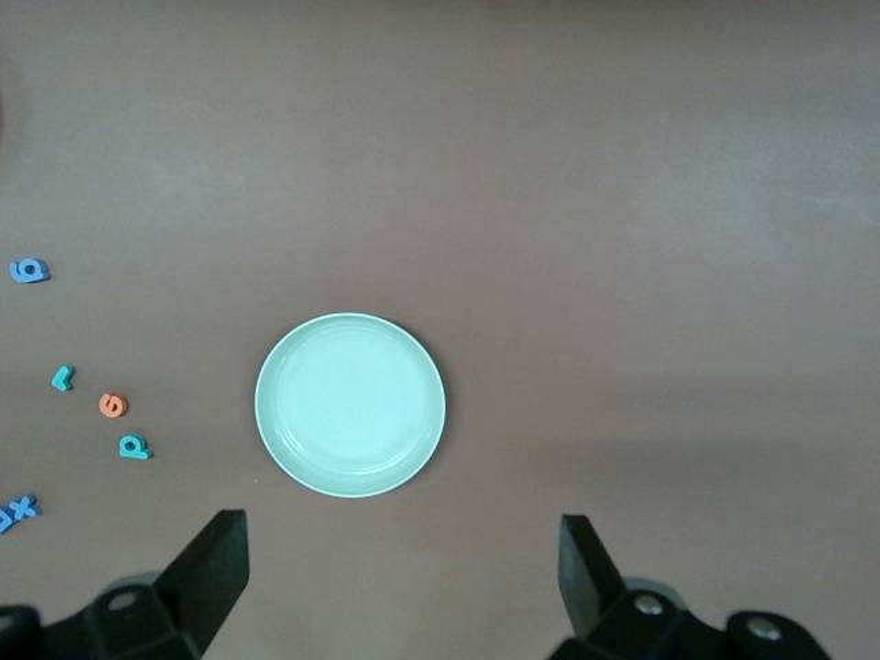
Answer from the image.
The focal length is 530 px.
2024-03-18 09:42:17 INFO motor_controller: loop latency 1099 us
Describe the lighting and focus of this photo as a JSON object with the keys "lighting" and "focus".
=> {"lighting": "soft and somewhat dim", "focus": "mostly sharp"}
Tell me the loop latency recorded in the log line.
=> The recorded loop latency is 1099 us.
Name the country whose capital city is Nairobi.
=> Nairobi is the capital of Kenya.
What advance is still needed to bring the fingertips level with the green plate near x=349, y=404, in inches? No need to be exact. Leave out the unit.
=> 16
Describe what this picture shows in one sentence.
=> A round mint-green plate sits on a plain brownish-grey surface, with several small colourful letter- or number-shaped pieces to its left and dark gripper fingers at the bottom edge.
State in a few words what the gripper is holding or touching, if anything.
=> Nothing, the gripper is empty
